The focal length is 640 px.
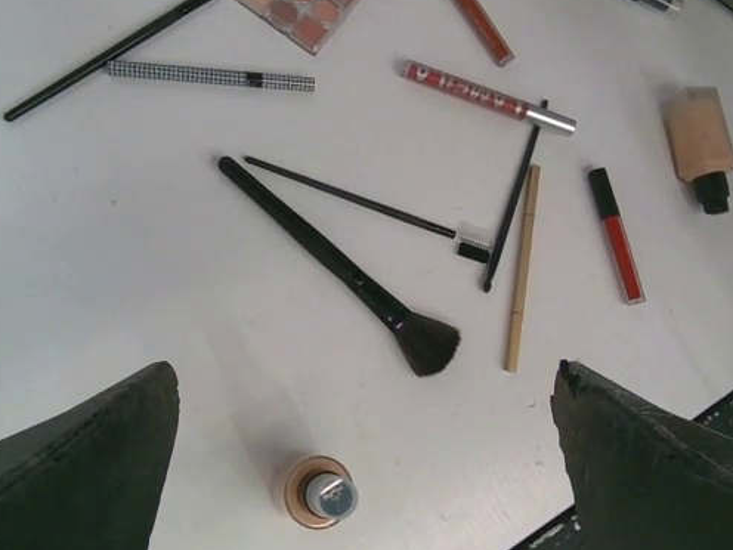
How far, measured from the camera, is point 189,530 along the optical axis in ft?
1.13

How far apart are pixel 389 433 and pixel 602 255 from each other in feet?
0.69

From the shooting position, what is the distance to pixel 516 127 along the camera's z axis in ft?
1.55

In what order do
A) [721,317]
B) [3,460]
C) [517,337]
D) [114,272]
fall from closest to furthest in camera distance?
[3,460] → [114,272] → [517,337] → [721,317]

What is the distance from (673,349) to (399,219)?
0.23 meters

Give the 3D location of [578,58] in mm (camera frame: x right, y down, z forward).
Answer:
(168, -171, 507)

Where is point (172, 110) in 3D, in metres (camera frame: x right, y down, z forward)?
(-0.123, -0.104, 0.405)

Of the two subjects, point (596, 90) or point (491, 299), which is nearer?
point (491, 299)

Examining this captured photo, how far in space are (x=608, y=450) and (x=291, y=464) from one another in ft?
0.93

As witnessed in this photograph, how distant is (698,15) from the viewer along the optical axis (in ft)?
1.82

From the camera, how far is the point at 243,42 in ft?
1.41

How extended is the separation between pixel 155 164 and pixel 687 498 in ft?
1.21

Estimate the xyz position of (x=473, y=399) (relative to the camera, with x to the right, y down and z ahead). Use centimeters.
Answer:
(7.0, 8.2, 41.0)

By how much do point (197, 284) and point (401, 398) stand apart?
0.471 ft

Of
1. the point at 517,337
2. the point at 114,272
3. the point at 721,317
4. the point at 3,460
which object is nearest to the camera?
the point at 3,460

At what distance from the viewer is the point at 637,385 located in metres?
0.45

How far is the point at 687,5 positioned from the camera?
0.56 m

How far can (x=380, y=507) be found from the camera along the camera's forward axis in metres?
0.38

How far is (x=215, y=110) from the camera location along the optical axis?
0.41m

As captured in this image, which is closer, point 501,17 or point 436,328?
point 436,328

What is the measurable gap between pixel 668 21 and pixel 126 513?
0.58 metres

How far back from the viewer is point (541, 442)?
1.362 feet

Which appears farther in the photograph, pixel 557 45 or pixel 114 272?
pixel 557 45
